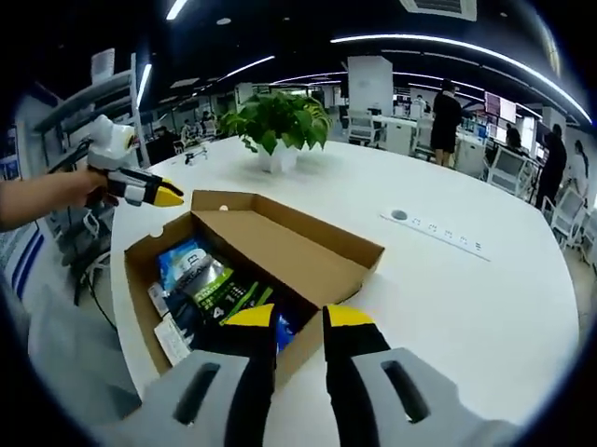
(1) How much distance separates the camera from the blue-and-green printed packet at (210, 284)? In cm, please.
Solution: approx. 23.7 cm
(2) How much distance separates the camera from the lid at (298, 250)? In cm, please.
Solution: approx. 28.9 cm
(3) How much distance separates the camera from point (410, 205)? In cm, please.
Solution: approx. 45.5 cm
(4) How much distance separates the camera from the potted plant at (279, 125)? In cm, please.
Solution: approx. 56.1 cm
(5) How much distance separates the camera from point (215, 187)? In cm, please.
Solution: approx. 63.1 cm
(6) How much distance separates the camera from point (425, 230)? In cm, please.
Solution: approx. 36.5 cm
